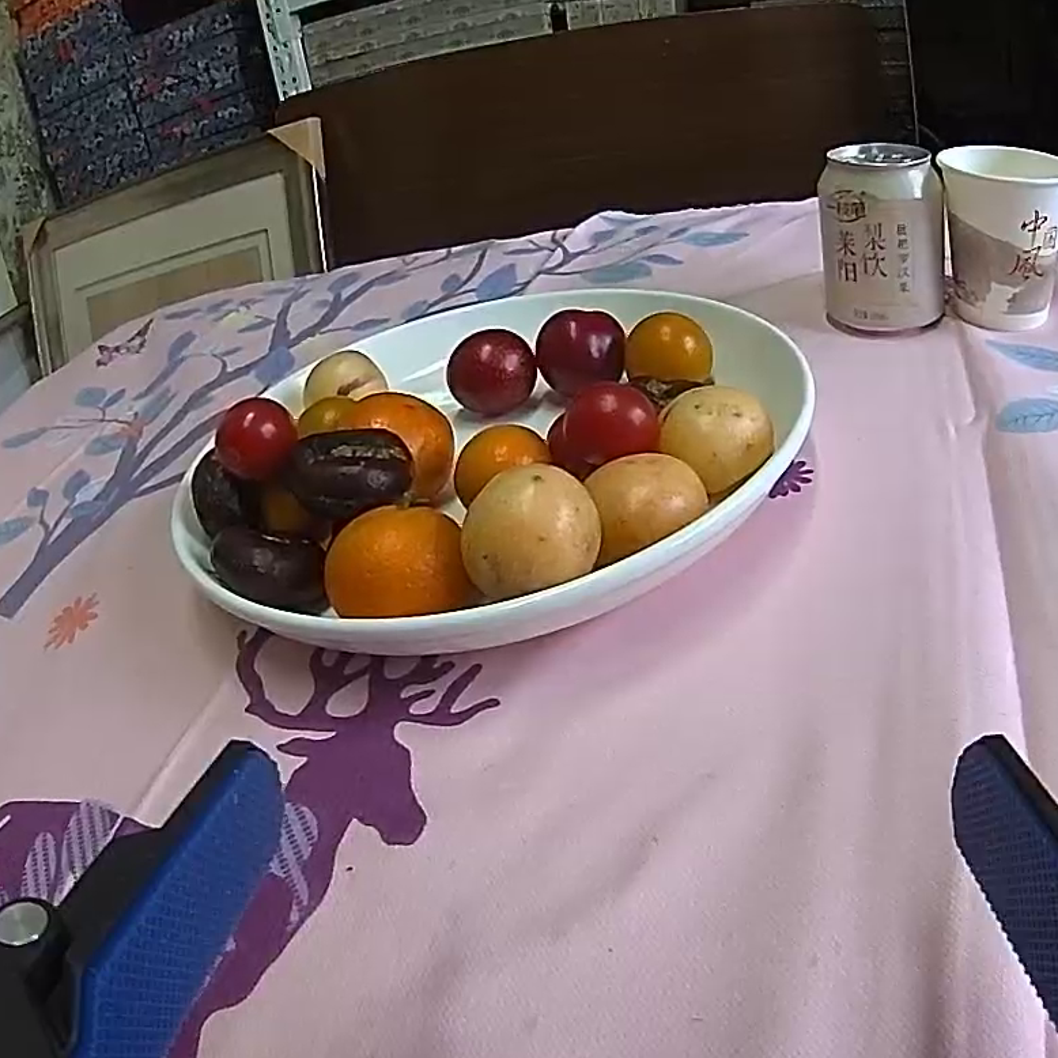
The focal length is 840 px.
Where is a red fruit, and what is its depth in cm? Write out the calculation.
Position in the image: (490, 373)
Endpoints: (452, 392), (531, 353)
Size in pixels = sqrt((531 - 452)^2 + (392 - 353)^2) = 88 px
Real size: about 3.9 cm
Distance = focal length * real size / size in pixels = 840 * 3.9 / 88 = 37.2 cm
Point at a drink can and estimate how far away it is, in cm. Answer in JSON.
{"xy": [883, 212], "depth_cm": 37.2}
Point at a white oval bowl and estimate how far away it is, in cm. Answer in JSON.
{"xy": [754, 354], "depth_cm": 34.8}
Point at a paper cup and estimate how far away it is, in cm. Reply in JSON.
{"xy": [1004, 195], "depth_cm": 34.4}
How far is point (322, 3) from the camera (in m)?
1.050
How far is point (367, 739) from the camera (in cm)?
23.5
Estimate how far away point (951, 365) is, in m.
0.368
